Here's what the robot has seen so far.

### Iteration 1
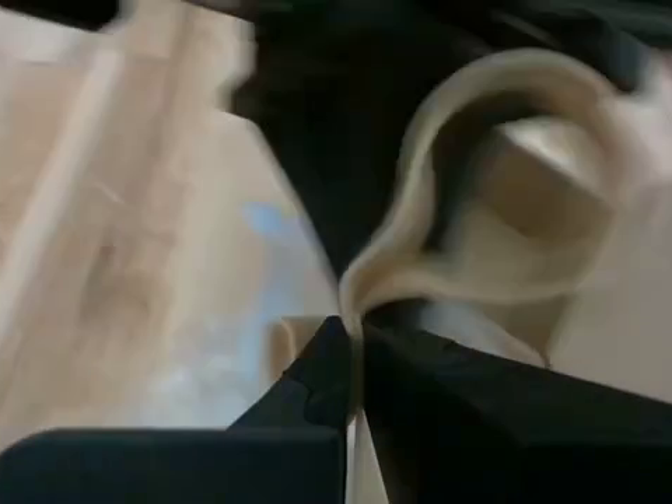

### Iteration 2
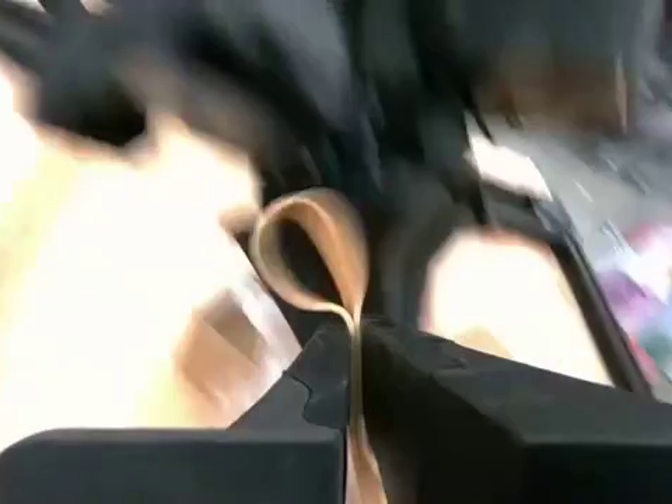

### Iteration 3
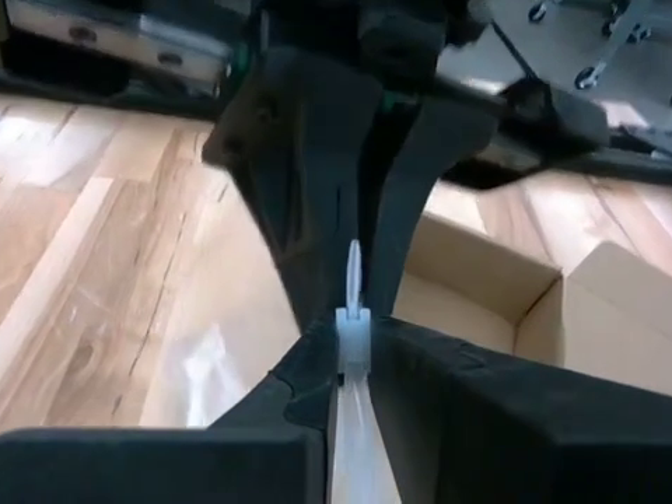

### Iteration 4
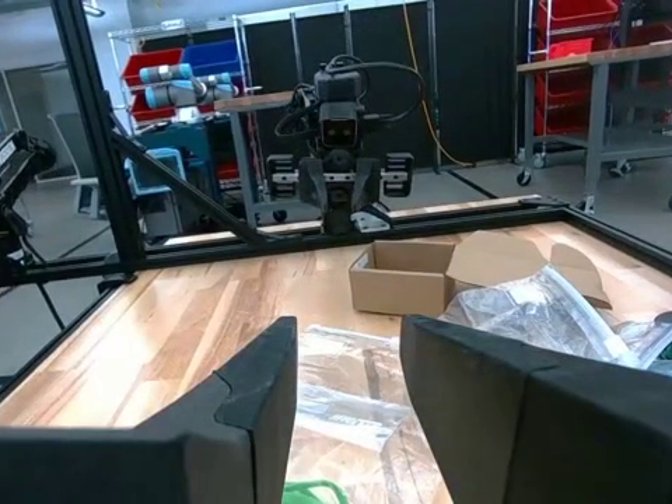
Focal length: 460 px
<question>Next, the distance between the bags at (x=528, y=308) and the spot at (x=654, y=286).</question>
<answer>I'd say 25.0 cm.</answer>
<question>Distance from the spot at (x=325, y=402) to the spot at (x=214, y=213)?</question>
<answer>Close to 44.5 cm.</answer>
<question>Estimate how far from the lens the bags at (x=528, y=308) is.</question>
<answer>That's 36.9 cm.</answer>
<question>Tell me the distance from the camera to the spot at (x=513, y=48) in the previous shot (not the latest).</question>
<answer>The camera is 281.4 cm from the spot at (x=513, y=48) in the previous shot (not the latest).</answer>
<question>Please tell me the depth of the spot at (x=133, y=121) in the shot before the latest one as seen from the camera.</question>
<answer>Looks like 38.6 cm.</answer>
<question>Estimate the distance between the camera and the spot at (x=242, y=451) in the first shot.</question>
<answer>Somewhere near 3.4 cm.</answer>
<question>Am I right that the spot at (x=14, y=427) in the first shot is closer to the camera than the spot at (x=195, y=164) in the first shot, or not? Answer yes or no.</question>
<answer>Yes.</answer>
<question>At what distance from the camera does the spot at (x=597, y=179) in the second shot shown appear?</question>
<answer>Around 278.8 cm.</answer>
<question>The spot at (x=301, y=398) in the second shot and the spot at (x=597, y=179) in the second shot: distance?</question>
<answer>It's about 316.6 cm.</answer>
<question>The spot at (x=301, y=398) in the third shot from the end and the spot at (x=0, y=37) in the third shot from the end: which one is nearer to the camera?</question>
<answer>The spot at (x=301, y=398) in the third shot from the end is the nearer one.</answer>
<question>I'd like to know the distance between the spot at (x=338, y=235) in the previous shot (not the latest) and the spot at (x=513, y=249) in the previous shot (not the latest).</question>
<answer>I'd say 18.7 cm.</answer>
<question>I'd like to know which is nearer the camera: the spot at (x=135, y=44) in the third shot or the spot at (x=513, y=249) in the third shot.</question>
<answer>The spot at (x=135, y=44) in the third shot is nearer the lens.</answer>
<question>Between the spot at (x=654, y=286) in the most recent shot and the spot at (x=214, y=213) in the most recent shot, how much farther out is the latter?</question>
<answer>21.3 cm, approximately.</answer>
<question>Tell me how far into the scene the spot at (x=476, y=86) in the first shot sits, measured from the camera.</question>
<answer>About 11.1 cm from the camera.</answer>
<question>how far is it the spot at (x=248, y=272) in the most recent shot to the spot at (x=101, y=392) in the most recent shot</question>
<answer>They're about 30.3 cm apart.</answer>
